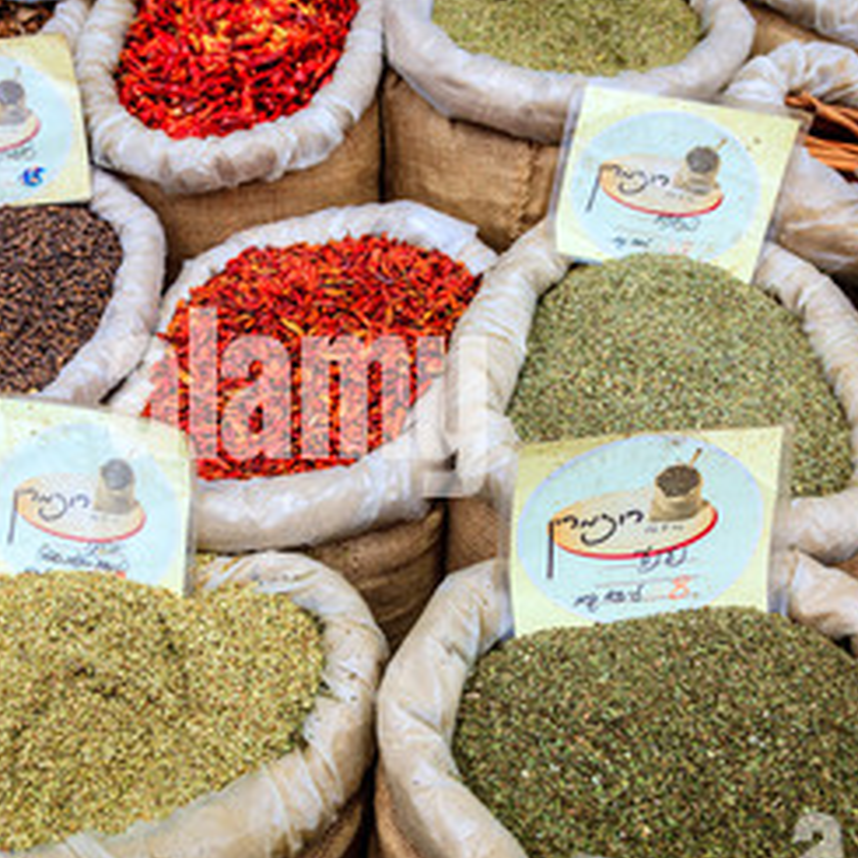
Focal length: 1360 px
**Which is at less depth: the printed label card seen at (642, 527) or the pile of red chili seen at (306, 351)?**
the printed label card

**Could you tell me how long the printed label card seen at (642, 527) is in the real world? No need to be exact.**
0.17 metres

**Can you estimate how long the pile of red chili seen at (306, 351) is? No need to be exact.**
0.26 metres

